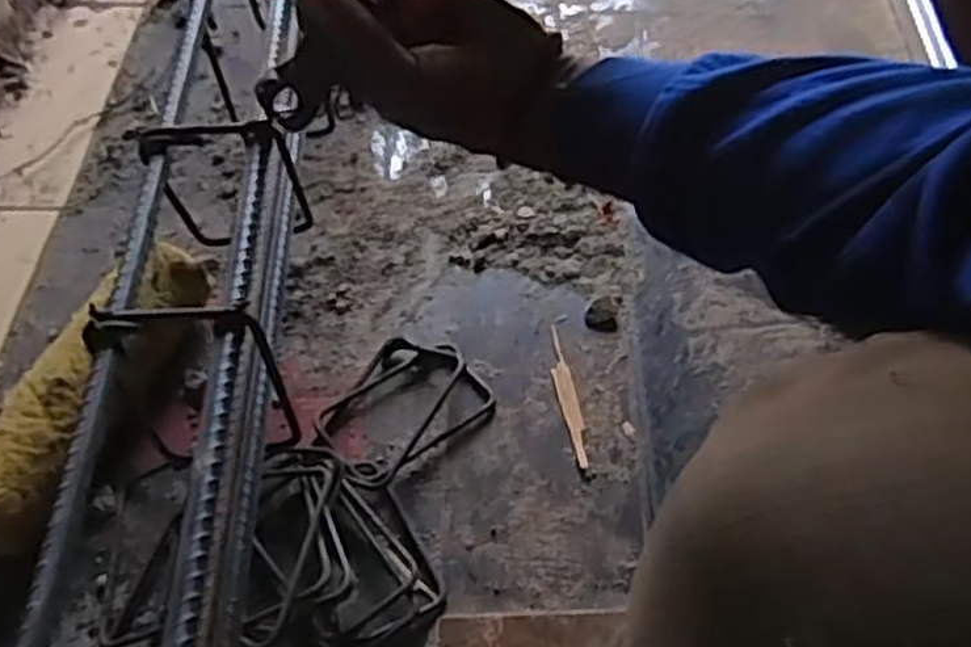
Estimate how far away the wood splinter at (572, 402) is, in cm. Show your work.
Endpoints: (551, 331), (587, 480)
Real span: about 11.1 cm
Span in pixels = sqrt((587 - 551)^2 + (480 - 331)^2) = 153 px
Focal length: about 870 px
Depth = focal length * real span / span in pixels = 870 * 11.1 / 153 = 63.1 cm
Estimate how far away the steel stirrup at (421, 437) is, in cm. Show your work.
Endpoints: (347, 470), (469, 368)
Real span: about 11.1 cm
Span in pixels = sqrt((469 - 347)^2 + (470 - 368)^2) = 159 px
Depth = focal length * real span / span in pixels = 870 * 11.1 / 159 = 60.7 cm
